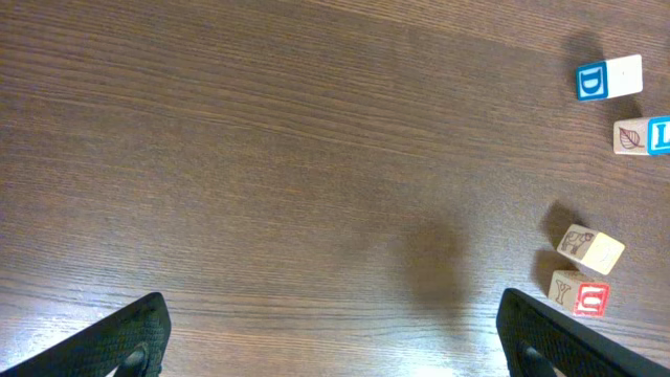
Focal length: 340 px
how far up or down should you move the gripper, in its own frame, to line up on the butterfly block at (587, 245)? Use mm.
It's 101 millimetres down in the gripper's frame.
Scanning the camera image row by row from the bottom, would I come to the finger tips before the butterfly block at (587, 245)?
Yes.
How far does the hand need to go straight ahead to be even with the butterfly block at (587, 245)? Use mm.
Approx. 172 millimetres.
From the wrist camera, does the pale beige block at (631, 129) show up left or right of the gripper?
Right, I think.
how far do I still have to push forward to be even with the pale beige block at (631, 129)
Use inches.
The pale beige block at (631, 129): 8.5 inches.
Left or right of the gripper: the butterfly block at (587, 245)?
Right!
